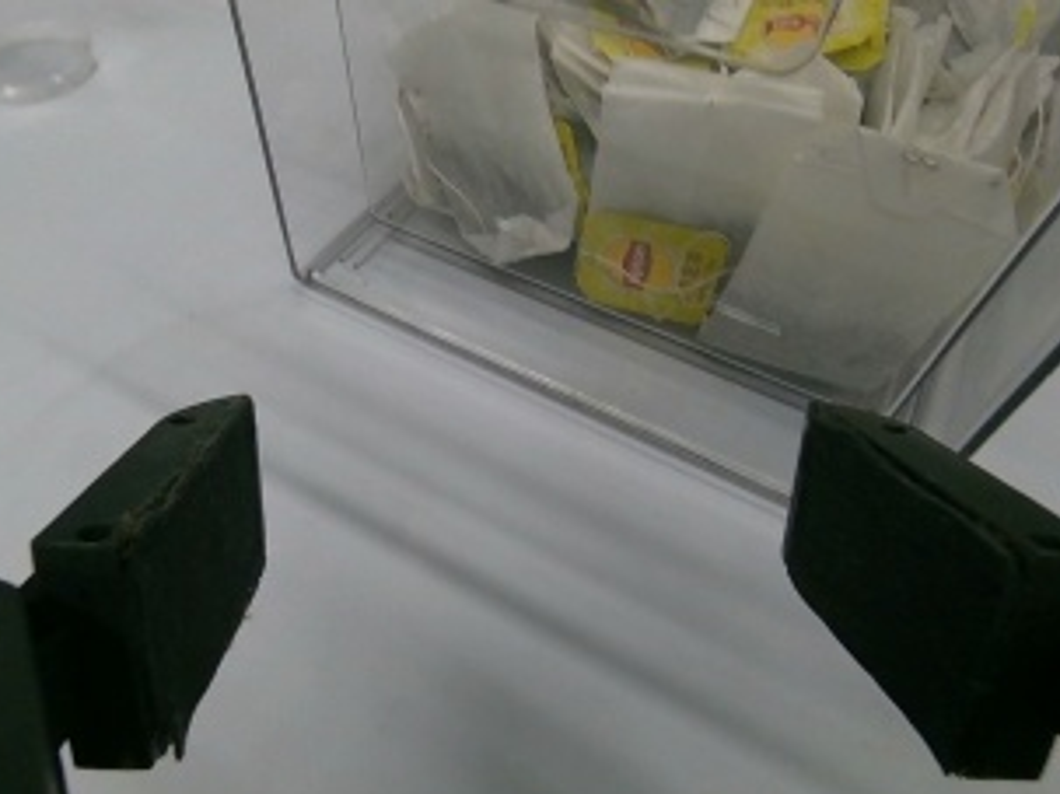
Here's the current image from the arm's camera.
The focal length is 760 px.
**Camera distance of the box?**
0.139 m

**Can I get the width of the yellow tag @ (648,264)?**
0.031 m

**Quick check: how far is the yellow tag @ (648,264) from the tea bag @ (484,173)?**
0.044 m

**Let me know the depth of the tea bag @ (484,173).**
0.179 m

